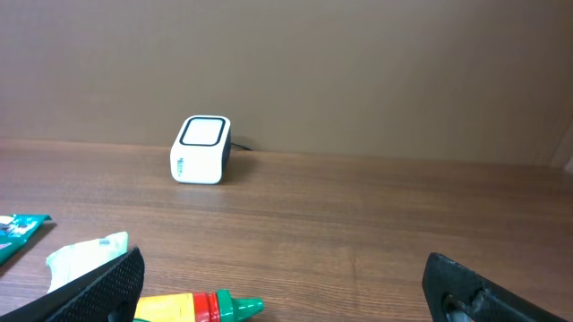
the glossy green glove packet left-right offset (mm; positive means right) = -341
axial distance tip to the glossy green glove packet (mm) = 227
